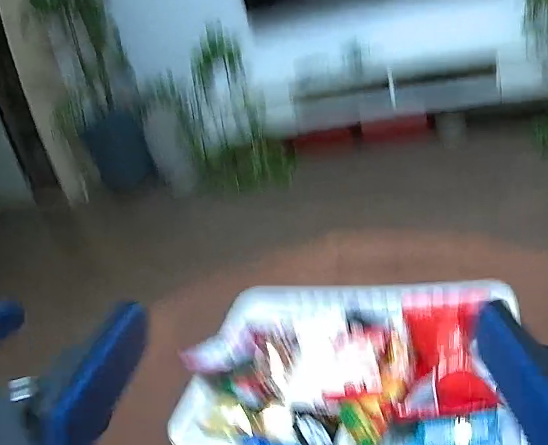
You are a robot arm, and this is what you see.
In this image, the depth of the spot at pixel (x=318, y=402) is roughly 0.290 meters.
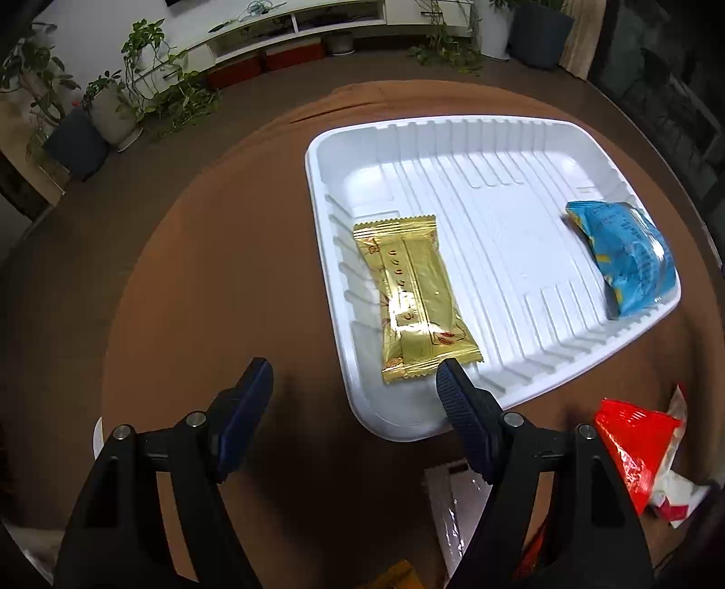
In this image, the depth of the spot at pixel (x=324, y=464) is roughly 0.127 meters.
